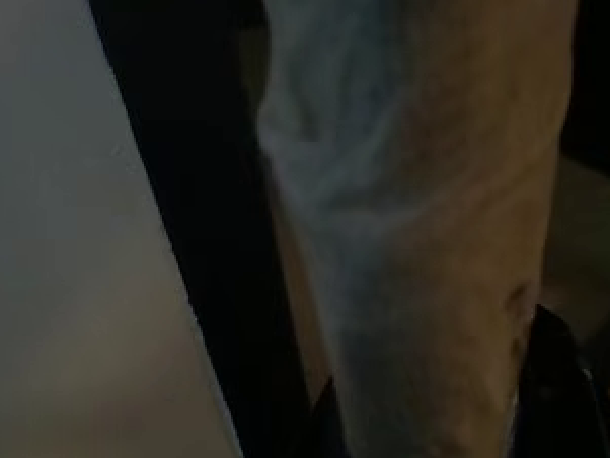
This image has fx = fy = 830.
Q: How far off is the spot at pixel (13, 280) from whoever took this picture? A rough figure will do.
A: 25 cm.
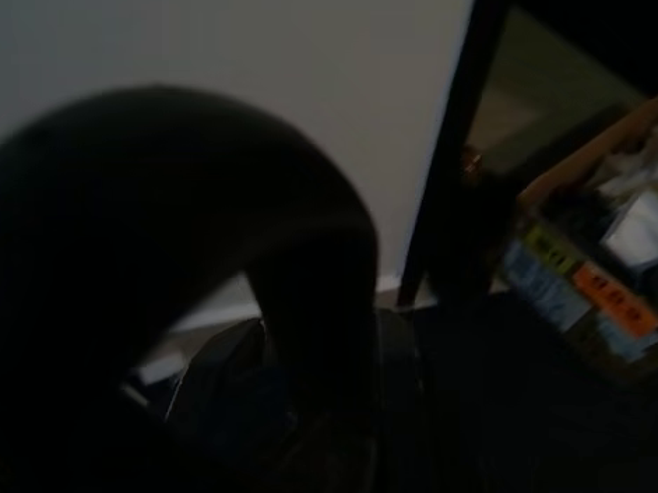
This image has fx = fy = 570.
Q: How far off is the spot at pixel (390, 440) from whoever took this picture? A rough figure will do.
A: 7 cm.
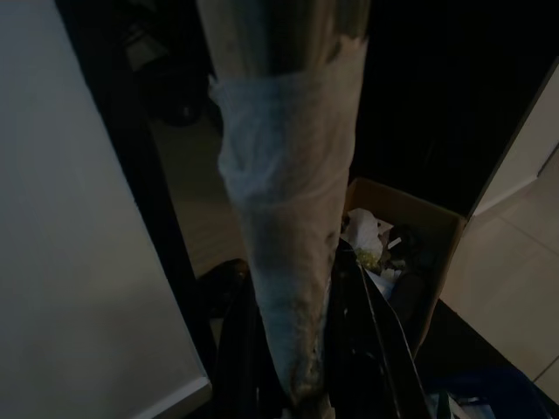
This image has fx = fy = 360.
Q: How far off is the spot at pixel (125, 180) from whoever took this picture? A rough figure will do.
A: 34 cm.
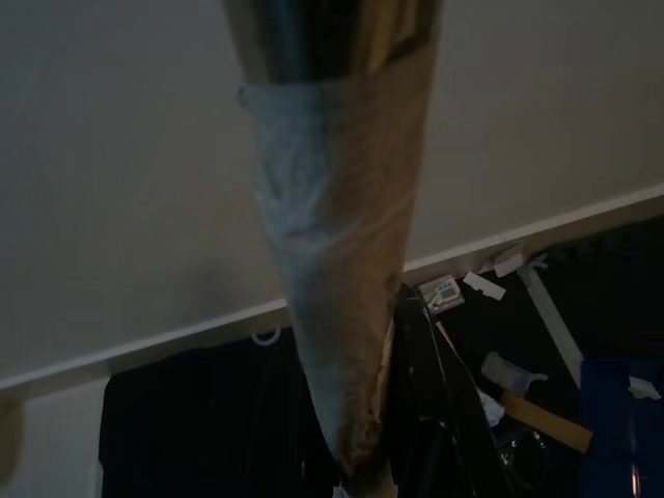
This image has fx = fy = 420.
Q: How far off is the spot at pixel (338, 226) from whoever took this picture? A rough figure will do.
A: 6 cm.
